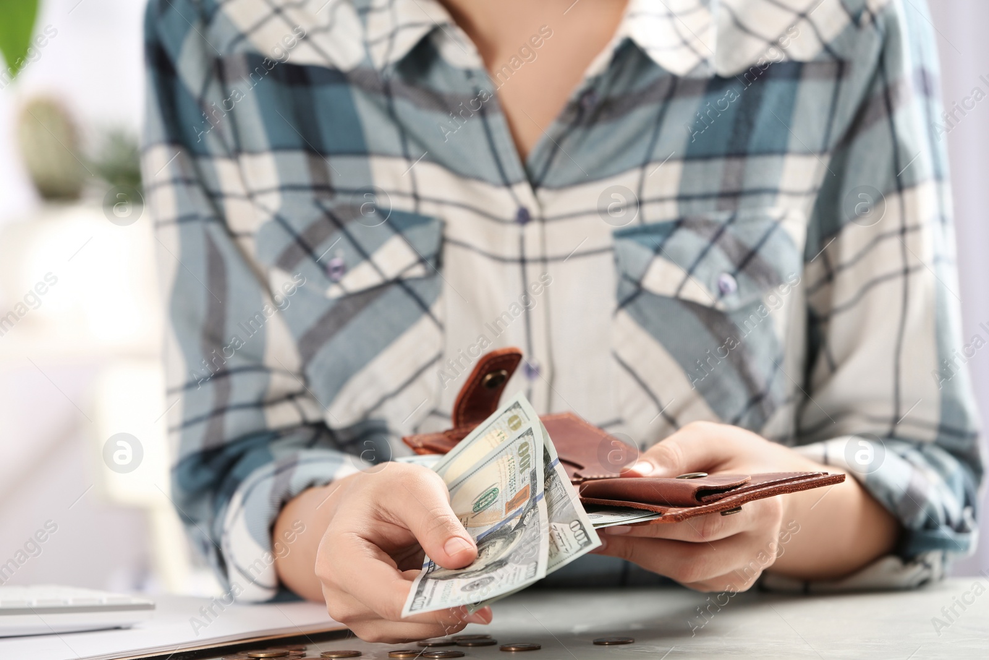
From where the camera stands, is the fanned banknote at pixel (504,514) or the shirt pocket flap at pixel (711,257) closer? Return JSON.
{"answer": "fanned banknote"}

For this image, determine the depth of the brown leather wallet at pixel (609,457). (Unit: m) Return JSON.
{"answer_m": 0.701}

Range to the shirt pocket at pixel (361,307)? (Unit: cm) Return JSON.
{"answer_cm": 92.8}

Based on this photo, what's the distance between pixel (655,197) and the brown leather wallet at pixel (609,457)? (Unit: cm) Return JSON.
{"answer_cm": 27.2}

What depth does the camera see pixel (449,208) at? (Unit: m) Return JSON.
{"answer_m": 0.929}

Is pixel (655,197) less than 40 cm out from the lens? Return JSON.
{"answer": false}

